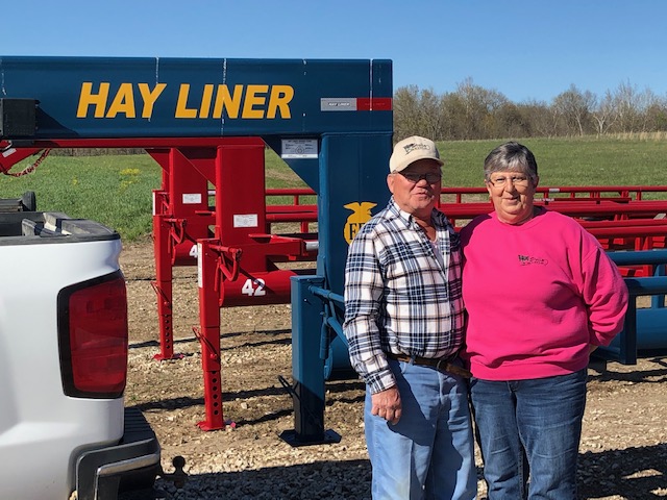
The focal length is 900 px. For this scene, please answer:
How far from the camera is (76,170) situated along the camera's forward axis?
38.1m

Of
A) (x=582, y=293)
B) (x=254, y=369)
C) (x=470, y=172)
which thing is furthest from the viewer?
(x=470, y=172)

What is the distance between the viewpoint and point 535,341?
3.00 metres

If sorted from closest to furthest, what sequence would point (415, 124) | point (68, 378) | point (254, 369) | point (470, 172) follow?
point (68, 378) < point (254, 369) < point (470, 172) < point (415, 124)

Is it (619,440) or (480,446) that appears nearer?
(480,446)

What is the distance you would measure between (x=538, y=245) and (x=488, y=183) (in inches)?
12.3

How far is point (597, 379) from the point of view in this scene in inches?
284

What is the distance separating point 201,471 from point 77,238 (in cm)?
298

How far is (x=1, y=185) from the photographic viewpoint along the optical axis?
3100 centimetres

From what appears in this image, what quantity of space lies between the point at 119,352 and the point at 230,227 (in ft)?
13.0

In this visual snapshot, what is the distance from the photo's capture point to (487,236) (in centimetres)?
314

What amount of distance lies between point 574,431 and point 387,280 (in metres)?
0.83

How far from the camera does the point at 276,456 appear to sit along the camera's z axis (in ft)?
17.5

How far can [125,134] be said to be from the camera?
16.4 feet

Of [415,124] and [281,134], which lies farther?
[415,124]

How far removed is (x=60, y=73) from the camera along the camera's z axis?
15.9ft

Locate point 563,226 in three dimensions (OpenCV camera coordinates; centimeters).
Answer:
(78, -8, 305)

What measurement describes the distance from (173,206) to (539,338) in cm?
579

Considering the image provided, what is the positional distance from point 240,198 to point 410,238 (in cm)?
341

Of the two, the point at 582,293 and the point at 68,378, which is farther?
the point at 582,293

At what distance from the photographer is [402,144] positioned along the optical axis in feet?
10.4

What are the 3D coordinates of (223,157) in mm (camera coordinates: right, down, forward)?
(-751, -630, 6152)

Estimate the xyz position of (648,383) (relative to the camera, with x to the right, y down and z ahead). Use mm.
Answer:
(2491, 1058, 7121)
